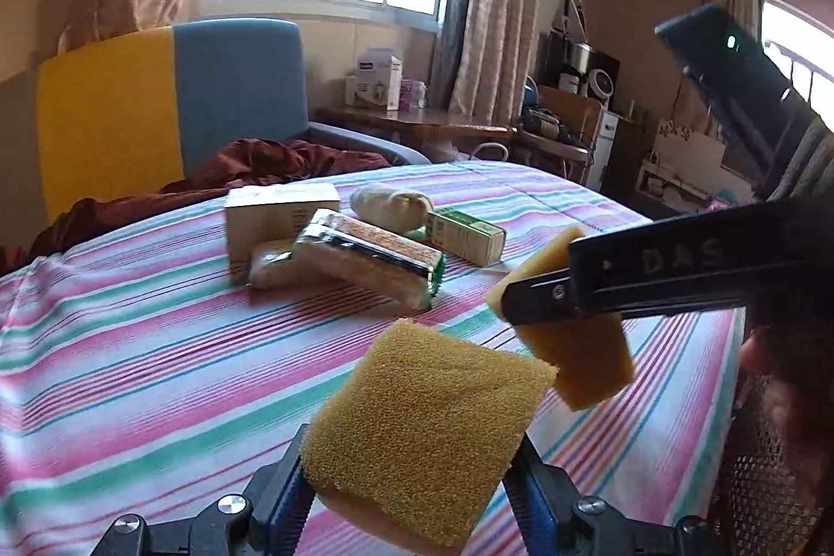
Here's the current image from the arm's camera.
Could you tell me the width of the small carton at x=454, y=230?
3.9 cm
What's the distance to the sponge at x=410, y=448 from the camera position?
9.4 cm
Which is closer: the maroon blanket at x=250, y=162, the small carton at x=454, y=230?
the small carton
